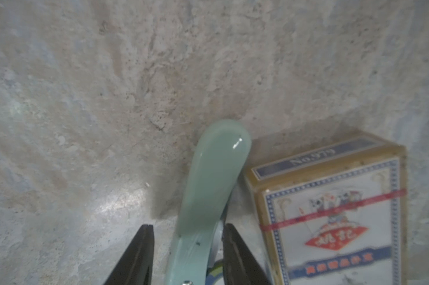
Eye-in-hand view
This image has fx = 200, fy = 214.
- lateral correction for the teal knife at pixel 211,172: Right.
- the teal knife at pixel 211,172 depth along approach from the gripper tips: 0.7 centimeters.
